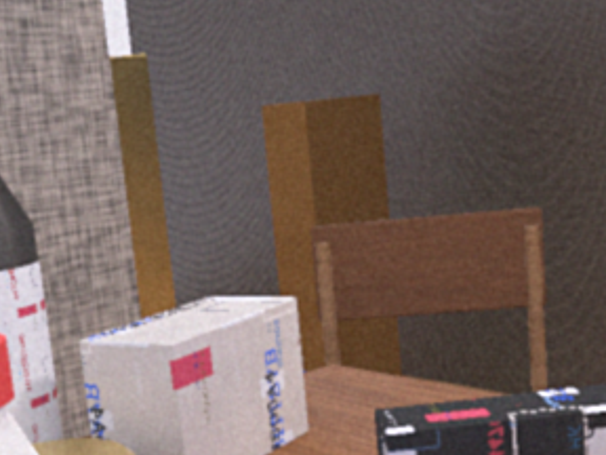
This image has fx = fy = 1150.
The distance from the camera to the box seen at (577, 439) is 21.2 inches.
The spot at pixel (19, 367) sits 23.8 inches from the camera.
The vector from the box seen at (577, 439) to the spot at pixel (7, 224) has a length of 12.2 inches.
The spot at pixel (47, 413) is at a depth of 24.4 inches.
